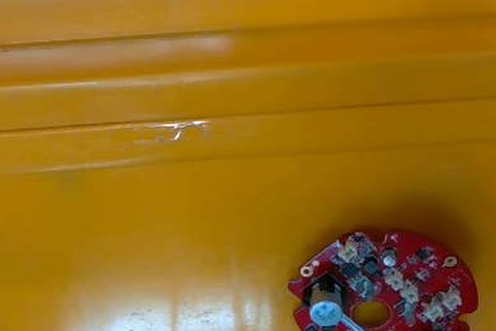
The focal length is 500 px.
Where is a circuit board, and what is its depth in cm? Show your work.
Location: (412, 283)
Opposite edges: (302, 302), (478, 297)
Size in pixels = √((478 - 302)² + (302 - 297)²) = 176 px
Real size ≈ 8.6 cm
Distance from the camera = focal length × real size / size in pixels = 500 × 8.6 / 176 = 24.4 cm
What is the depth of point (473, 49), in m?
0.158
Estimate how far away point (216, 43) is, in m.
0.200
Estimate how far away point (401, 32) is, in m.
0.201
